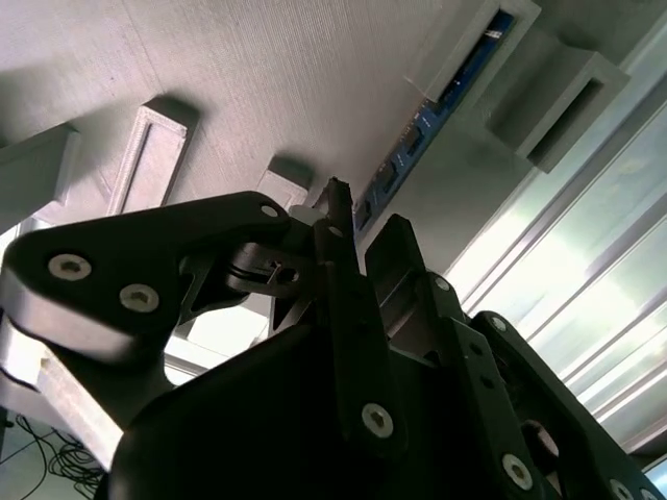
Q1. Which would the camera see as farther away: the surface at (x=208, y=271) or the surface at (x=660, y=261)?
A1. surface at (x=660, y=261)

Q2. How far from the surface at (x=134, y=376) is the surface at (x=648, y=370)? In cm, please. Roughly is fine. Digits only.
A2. 26

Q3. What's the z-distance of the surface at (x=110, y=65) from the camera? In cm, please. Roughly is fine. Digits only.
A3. 14

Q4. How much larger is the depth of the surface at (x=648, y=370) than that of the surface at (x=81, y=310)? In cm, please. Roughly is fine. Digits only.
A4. 16

